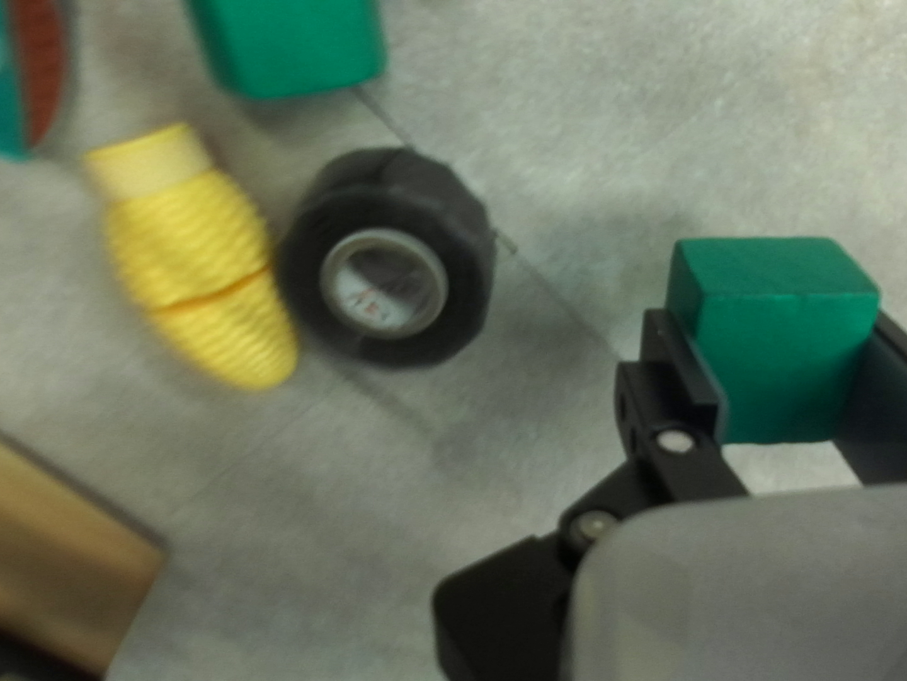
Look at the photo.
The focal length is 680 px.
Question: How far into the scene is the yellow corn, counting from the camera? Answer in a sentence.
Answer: That's 16.8 centimetres.

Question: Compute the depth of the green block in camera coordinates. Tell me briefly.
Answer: Roughly 14.4 centimetres.

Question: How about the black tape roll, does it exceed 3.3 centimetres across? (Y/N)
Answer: Y

